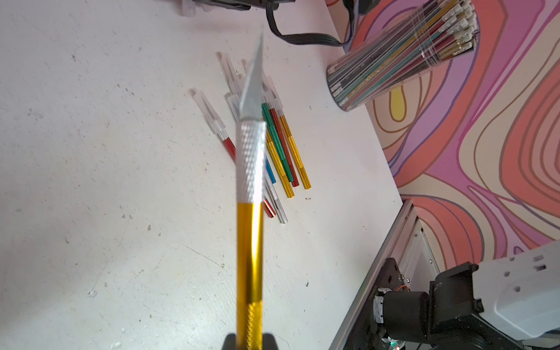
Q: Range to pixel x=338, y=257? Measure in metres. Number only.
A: 0.376
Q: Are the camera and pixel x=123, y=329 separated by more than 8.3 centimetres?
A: Yes.
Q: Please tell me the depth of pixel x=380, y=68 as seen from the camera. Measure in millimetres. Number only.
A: 438
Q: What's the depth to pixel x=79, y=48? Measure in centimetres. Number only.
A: 19.0
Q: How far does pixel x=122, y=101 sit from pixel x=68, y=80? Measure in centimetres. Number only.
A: 3.7
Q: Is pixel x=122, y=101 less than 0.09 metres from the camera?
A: No.
